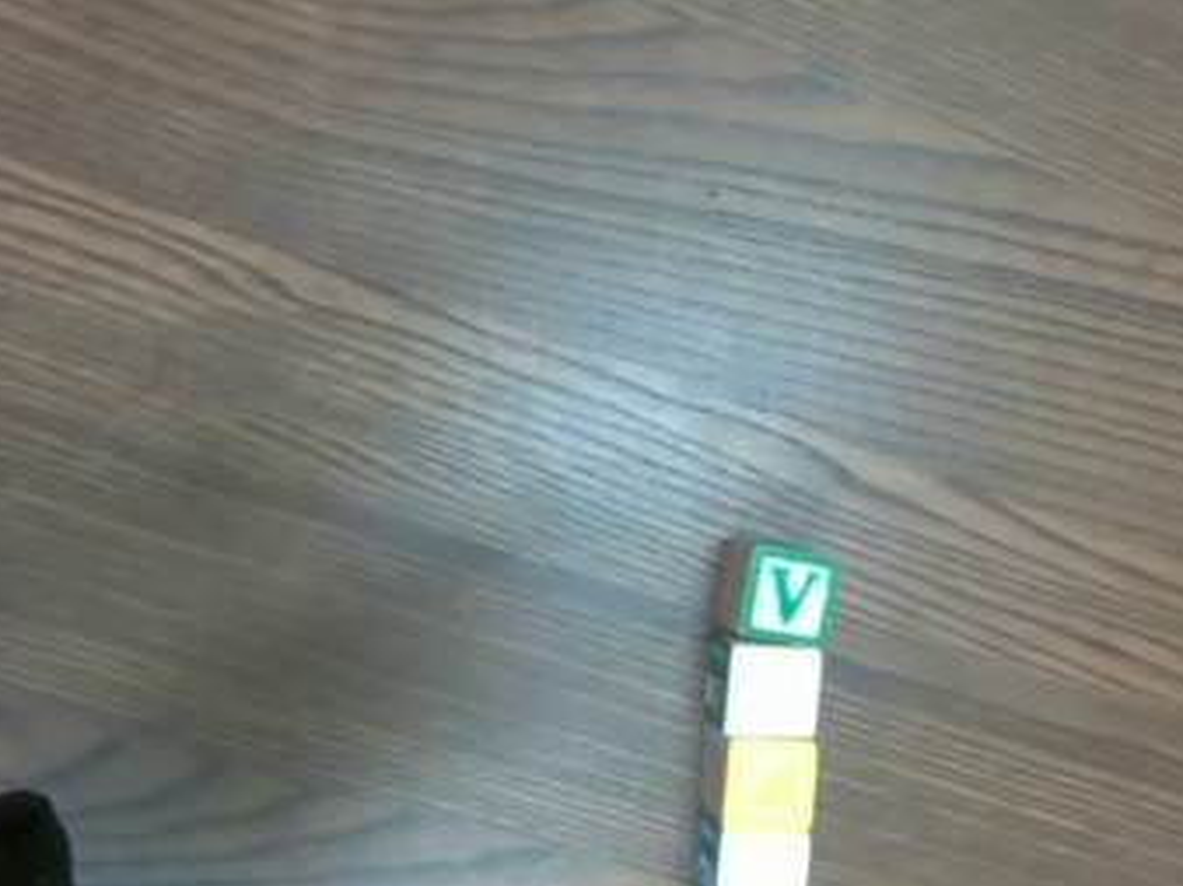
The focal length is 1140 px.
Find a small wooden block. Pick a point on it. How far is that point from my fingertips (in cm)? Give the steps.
Where the fingertips would meet: pixel (637, 860), depth ~ 9.5 cm
Small wooden block: pixel (764, 677), depth ~ 36.8 cm
Forward = object depth - fingertip depth = 36.8 - 9.5 = 27.3 cm
Right of the fingertips ~ 3.8 cm
Down from the fingertips ~ 3.7 cm
Straight-line distance = sqrt(forward**2 + right**2 + down**2) = sqrt(27.3**2 + 3.8**2 + 3.7**2) = 27.8 cm
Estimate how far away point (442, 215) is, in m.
0.375
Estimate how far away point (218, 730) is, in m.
0.363
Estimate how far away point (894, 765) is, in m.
0.409
